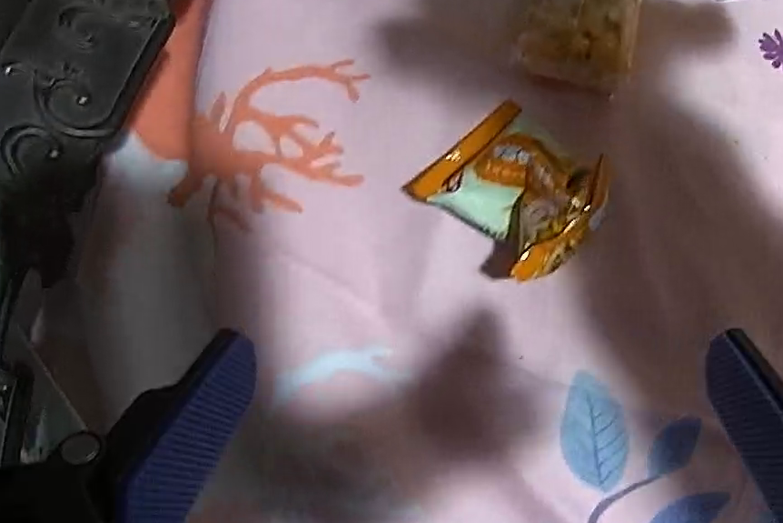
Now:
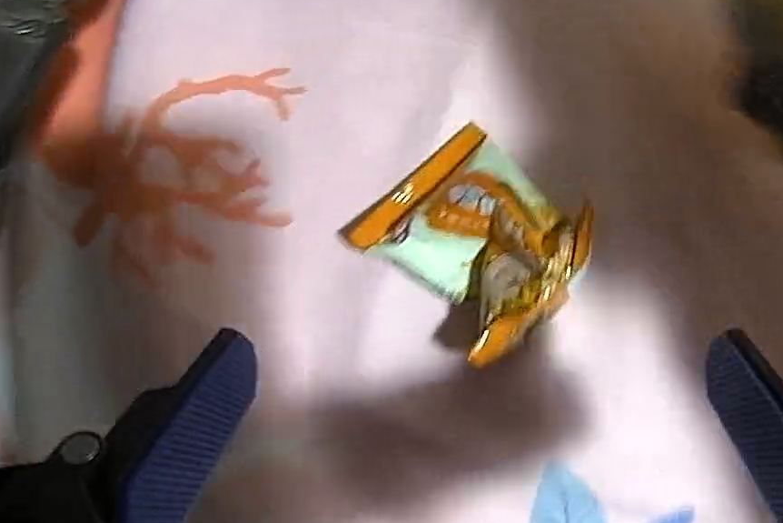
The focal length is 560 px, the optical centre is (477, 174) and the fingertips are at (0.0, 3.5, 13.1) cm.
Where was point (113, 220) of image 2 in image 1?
[211, 181]
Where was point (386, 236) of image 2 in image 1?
[442, 187]
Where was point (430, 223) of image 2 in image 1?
[478, 175]
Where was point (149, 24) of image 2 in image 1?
[232, 25]
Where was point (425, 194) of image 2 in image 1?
[474, 154]
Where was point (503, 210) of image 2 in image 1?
[535, 160]
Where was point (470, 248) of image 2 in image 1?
[511, 195]
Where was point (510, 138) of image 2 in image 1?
[540, 110]
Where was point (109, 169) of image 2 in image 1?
[203, 143]
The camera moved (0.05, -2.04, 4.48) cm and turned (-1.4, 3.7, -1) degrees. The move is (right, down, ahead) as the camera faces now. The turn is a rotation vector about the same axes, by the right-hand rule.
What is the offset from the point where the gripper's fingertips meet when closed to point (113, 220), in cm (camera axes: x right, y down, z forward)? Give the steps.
In image 1: (211, 181)
Lens distortion: too large to triangulate
Estimated depth ~ 16.7 cm
Right of the camera ~ -12.9 cm
Down from the camera ~ 1.6 cm
Offset = (right, down, depth) - fingertips = (-12.9, 1.6, 16.7) - (0.0, 3.5, 13.1) = (-12.9, -1.9, 3.6) cm
Would closing now pinch that exact spot? no
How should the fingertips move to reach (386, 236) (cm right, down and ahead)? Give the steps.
In image 1: (442, 187)
Lens distortion: small
With the camera's turn undone = (442, 187) rotated by (1.4, -3.7, 1) degrees = (405, 172)
Disparity in y = 172 - 236 = -64 px
Pixels from centre = 172 - 174 = -2 px
Depth = (focal length * move down - pixels from centre * move ahead) / disparity = (560 * (-2.04) - (-2) * 4.48) / (-64) = (-1142.4 - (-8.96)) / (-64) = -1133.44 / (-64) = 17.7 cm
Right of the camera = (x - centre x) * depth / focal length = (386 - 477) * 17.7 / 560 = -2.9 cm
Down from the camera = (y - centre y) * depth / focal length = (236 - 174) * 17.7 / 560 = 2.0 cm
Offset = (right, down, depth) - fingertips = (-2.9, 2.0, 17.7) - (0.0, 3.5, 13.1) = (-2.9, -1.5, 4.6) cm
Would closing now pinch that exact spot? no
